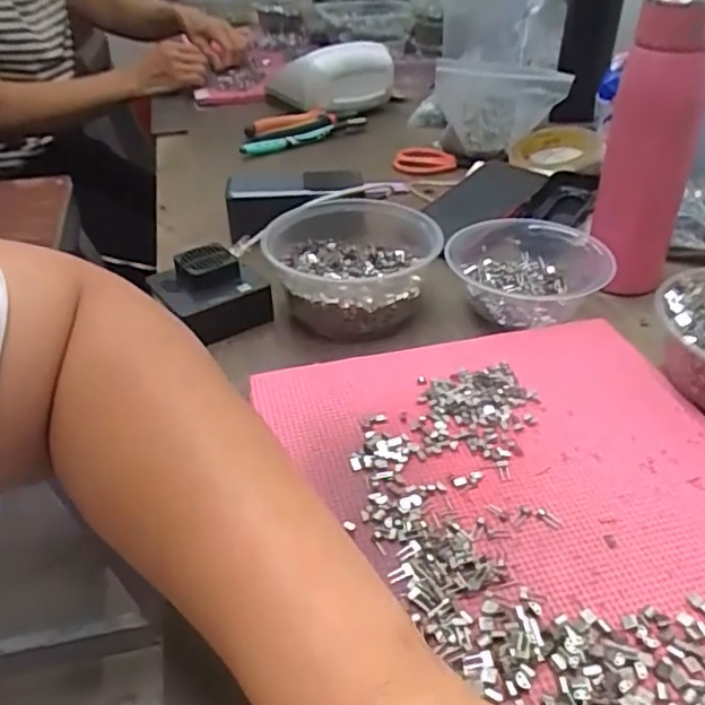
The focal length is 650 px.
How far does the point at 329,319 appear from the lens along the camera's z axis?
477 mm

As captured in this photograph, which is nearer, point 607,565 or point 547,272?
point 607,565

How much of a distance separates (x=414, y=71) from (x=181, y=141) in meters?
0.38

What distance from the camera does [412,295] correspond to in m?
0.49

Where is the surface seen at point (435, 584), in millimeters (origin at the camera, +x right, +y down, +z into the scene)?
(39, 110, 306)

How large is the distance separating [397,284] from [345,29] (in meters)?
0.82

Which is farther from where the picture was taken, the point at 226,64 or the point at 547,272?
the point at 226,64

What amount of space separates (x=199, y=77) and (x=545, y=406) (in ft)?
2.96

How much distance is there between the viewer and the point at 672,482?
14.15 inches

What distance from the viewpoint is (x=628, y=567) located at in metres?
0.32

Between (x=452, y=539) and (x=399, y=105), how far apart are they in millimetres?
843

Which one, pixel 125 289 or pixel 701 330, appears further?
pixel 701 330

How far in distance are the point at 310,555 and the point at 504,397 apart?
0.23m

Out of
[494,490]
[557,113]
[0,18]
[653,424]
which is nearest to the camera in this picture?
[494,490]

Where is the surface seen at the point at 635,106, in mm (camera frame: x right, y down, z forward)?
(204, -177, 467)

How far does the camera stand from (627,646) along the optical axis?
11.06 inches

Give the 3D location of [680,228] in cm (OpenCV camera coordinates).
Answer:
(29.8, -11.2, 58.7)

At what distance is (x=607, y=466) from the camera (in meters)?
0.37

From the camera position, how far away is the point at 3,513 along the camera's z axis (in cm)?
119.7

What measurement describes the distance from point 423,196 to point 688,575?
1.663ft

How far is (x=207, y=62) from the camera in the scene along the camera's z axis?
1.13 metres

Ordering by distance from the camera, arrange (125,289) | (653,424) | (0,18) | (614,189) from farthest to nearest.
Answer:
(0,18)
(614,189)
(653,424)
(125,289)

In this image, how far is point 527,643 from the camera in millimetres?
280
